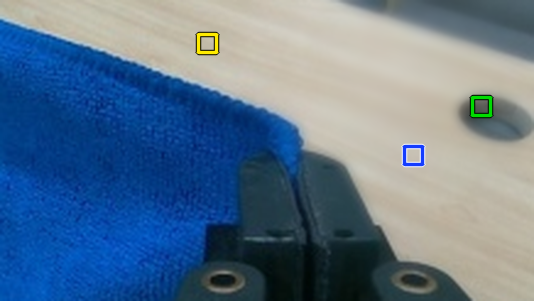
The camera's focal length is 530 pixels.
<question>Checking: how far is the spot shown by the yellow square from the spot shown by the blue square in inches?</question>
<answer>roughly 7.9 inches</answer>
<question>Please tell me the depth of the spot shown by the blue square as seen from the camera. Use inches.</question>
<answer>That's 14.0 inches.</answer>
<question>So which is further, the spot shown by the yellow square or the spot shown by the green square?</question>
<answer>It would be the spot shown by the yellow square.</answer>
